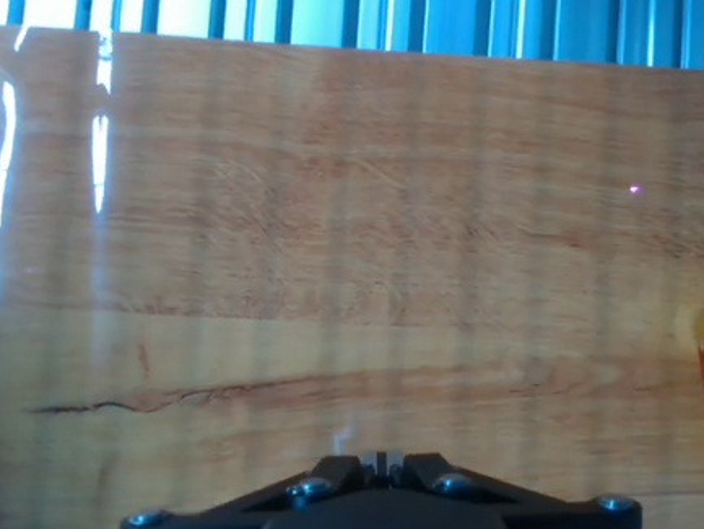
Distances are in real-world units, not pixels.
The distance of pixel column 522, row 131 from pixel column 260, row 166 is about 16 centimeters.
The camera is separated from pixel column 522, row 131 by 44 centimeters.
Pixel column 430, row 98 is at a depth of 44 centimeters.
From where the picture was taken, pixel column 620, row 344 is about 43 centimeters away.
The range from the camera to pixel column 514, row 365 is 43 centimeters.
